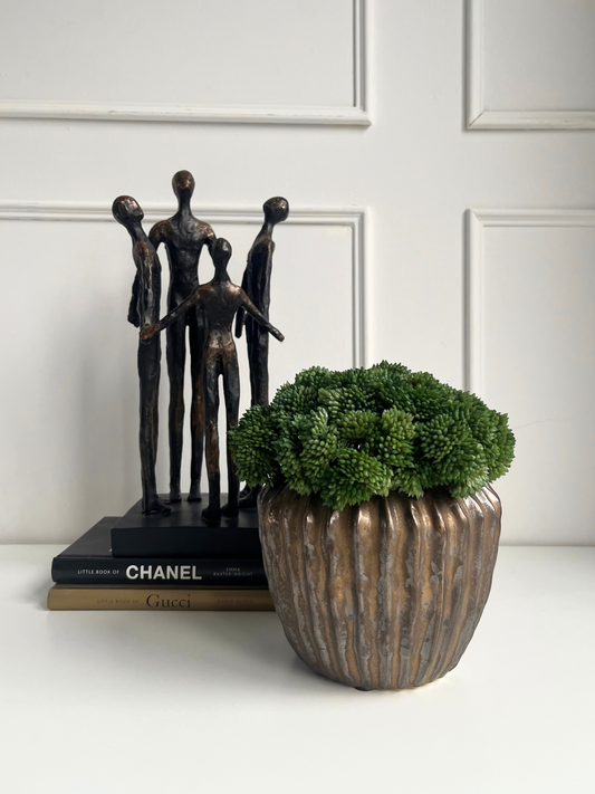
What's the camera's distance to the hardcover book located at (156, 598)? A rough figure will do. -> ~73 cm
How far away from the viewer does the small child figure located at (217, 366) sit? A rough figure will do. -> ~73 cm
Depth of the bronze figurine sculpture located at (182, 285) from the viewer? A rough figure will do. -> ~79 cm
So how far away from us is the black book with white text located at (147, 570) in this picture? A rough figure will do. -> ~73 cm
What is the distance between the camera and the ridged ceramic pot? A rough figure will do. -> ~56 cm
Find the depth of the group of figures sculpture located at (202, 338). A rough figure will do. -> ~79 cm
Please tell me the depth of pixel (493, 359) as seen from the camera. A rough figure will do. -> ~95 cm
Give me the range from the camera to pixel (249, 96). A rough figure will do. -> ~93 cm
